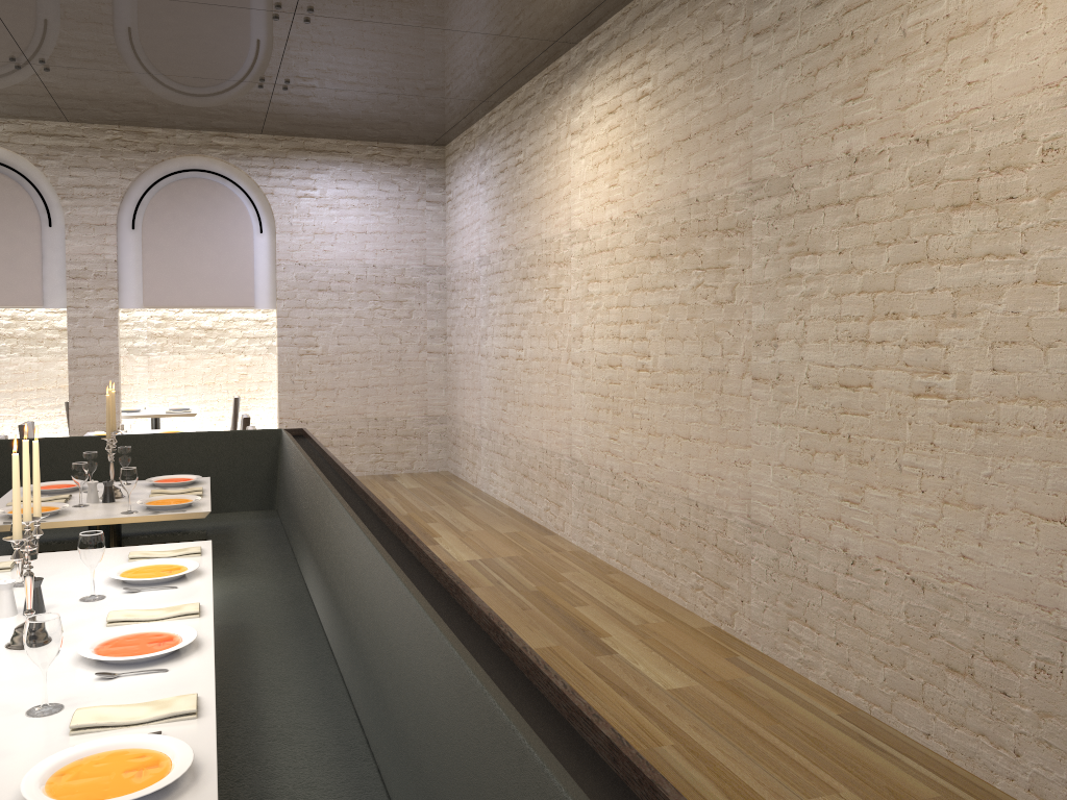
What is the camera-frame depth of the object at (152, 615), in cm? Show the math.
Edges: (106, 618), (199, 609)
Actual size across the view ≈ 30.1 cm
Apparent size = sqrt((199 - 106)^2 + (618 - 609)^2) = 93 px
Focal length ≈ 920 px
Distance from the camera = focal length * actual size / apparent size = 920 * 30.1 / 93 = 297.8 cm
